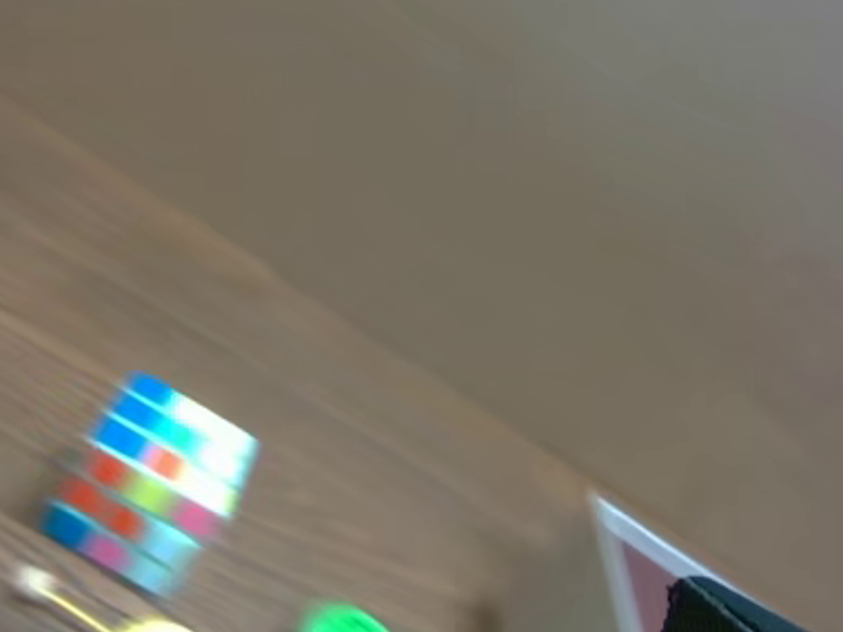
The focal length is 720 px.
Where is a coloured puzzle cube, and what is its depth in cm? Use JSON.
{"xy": [151, 488], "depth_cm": 27.3}
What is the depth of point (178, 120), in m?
0.58
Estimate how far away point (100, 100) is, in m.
0.58
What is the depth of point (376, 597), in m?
0.37
